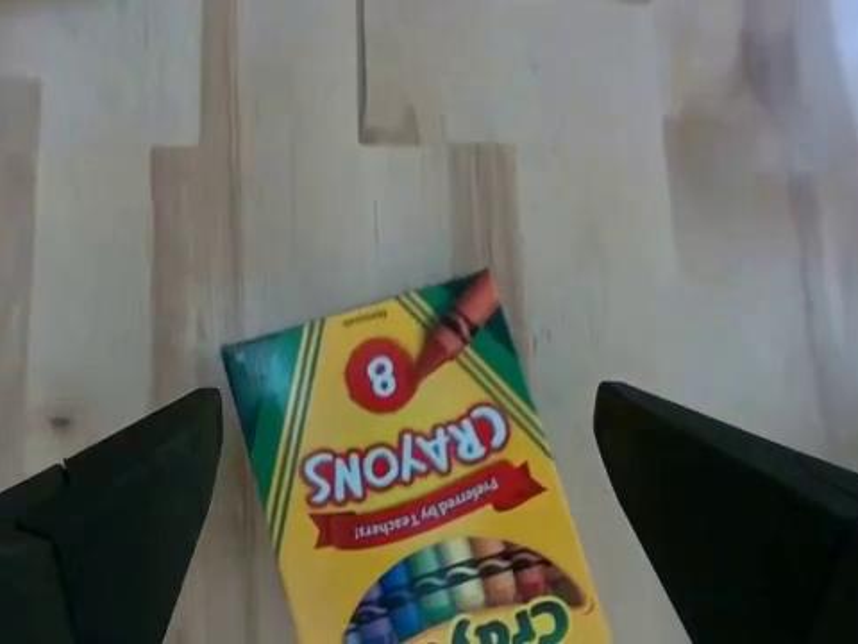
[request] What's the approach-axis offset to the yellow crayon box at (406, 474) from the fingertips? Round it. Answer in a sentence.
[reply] Projected onto the approach axis, the distance from the fingertips to the yellow crayon box at (406, 474) comes to 2 cm.
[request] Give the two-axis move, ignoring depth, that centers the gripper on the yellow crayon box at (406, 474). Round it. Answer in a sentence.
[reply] To aim the arm at the yellow crayon box at (406, 474), jog it 0 cm to the left and 3 cm down.
